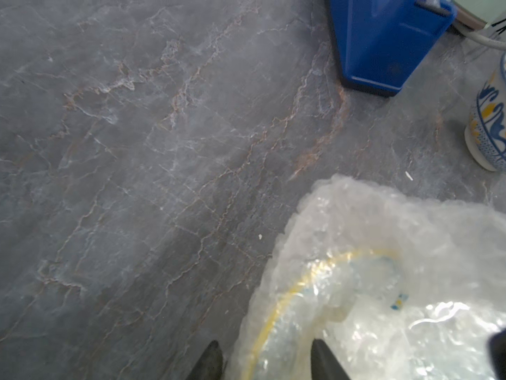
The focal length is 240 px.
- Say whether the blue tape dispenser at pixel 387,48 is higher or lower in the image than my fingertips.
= higher
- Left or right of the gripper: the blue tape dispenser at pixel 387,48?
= right
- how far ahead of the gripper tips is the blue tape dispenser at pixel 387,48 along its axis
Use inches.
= 5.7
